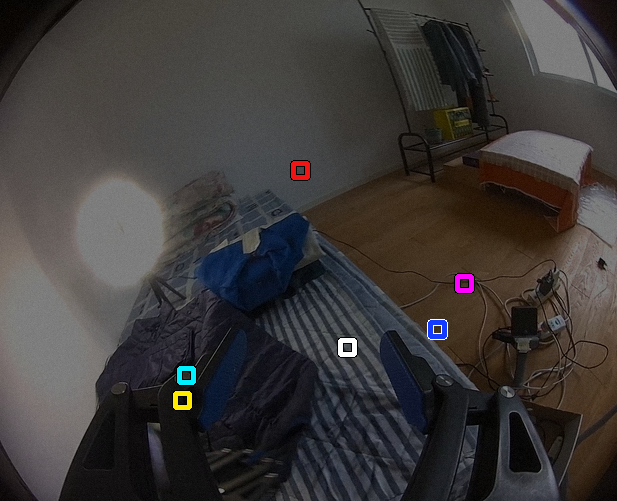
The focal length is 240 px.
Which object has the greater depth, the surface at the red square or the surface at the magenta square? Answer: The surface at the red square
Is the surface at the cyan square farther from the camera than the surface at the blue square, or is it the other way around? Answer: The surface at the blue square
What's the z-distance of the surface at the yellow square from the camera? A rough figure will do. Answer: About 63 mm
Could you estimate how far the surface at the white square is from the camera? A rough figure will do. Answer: About 426 mm
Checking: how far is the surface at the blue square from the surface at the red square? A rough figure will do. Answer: About 1545 mm
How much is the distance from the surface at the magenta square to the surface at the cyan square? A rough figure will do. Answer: About 977 mm
